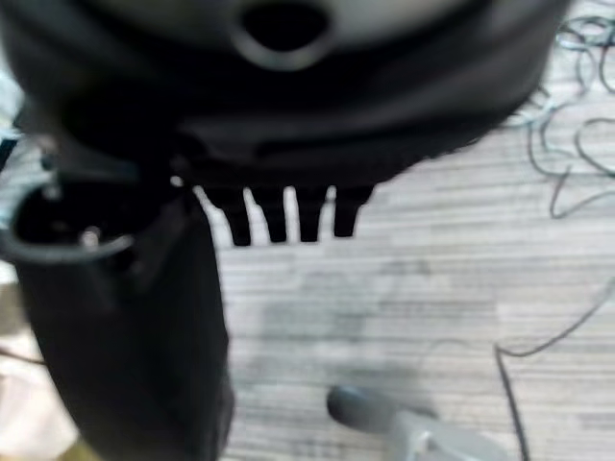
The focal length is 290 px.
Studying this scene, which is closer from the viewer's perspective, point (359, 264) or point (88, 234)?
point (88, 234)

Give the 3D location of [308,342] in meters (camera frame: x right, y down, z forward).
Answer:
(0.005, 0.205, 0.575)

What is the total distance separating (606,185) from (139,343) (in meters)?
0.82

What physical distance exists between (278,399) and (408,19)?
0.61 m

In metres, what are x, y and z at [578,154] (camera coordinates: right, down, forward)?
(0.572, -0.182, 0.596)

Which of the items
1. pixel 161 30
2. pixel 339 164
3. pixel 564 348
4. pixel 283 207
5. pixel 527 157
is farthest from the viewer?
pixel 527 157

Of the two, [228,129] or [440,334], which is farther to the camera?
[440,334]

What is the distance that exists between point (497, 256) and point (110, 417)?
2.097 feet

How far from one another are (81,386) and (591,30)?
3.838 ft

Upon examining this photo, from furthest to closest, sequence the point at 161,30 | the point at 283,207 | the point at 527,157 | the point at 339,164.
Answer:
the point at 527,157 > the point at 283,207 > the point at 339,164 > the point at 161,30

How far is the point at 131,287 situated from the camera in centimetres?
6.5

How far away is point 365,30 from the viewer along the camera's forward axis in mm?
43

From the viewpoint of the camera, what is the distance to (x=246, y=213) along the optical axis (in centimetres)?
12.7

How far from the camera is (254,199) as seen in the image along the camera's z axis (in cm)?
10.5

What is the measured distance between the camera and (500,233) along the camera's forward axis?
0.57 m

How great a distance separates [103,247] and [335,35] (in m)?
0.06

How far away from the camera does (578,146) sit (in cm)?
60.2

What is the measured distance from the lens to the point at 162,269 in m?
0.07

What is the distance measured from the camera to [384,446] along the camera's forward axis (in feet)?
1.59

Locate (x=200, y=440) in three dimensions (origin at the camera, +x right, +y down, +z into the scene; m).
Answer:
(-0.035, 0.067, 0.096)

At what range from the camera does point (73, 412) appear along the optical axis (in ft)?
0.26

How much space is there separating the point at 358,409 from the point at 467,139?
0.53 metres

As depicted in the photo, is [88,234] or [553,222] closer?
[88,234]
